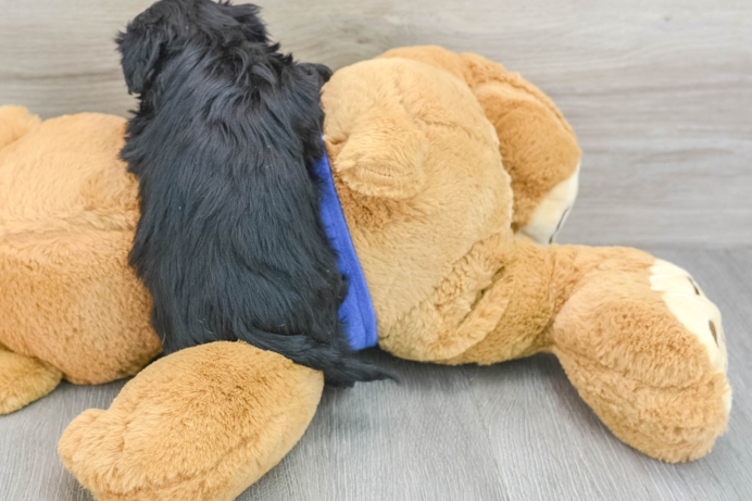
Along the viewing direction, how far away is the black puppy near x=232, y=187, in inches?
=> 24.6
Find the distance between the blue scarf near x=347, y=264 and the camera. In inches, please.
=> 26.2
